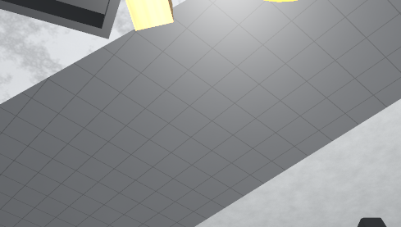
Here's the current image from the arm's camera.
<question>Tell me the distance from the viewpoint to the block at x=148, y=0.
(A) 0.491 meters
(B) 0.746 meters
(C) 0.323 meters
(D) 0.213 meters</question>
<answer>(D)</answer>
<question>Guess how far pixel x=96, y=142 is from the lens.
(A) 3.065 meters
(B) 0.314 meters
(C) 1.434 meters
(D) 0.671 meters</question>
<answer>(B)</answer>
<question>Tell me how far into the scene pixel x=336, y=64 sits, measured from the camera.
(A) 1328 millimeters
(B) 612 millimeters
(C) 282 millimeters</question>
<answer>(C)</answer>
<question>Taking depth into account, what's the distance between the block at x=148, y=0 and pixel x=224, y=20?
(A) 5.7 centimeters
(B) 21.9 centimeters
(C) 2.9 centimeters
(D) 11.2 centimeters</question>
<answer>(A)</answer>
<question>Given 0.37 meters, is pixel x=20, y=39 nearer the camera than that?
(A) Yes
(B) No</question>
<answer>(A)</answer>
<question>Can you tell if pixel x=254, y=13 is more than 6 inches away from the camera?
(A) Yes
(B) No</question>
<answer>(A)</answer>
